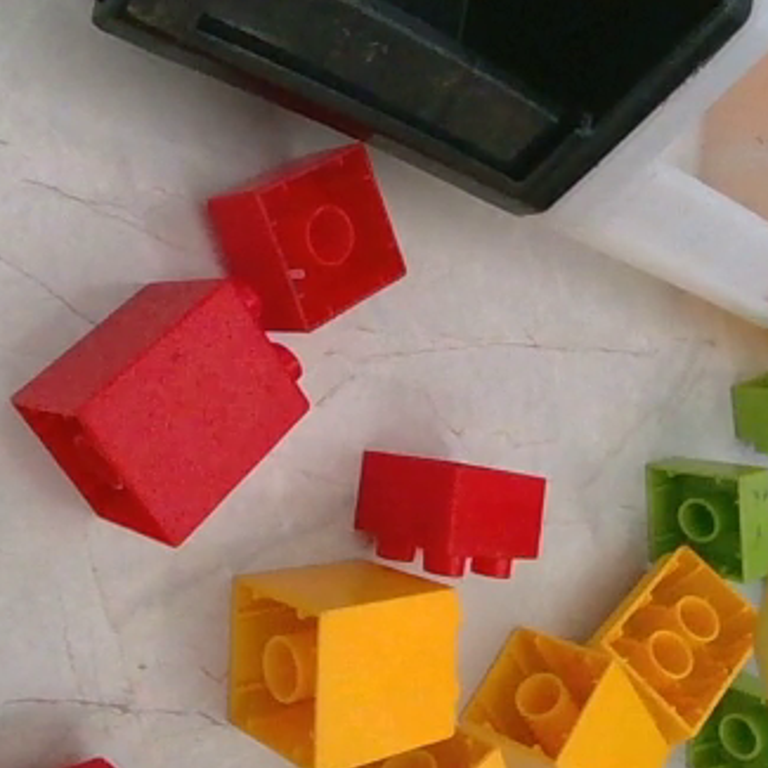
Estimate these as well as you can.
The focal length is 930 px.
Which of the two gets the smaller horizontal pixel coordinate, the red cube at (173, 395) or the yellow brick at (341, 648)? The red cube
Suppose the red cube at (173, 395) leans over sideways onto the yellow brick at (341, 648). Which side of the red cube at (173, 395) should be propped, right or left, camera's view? Right
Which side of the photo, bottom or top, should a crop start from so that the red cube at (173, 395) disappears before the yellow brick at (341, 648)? Top
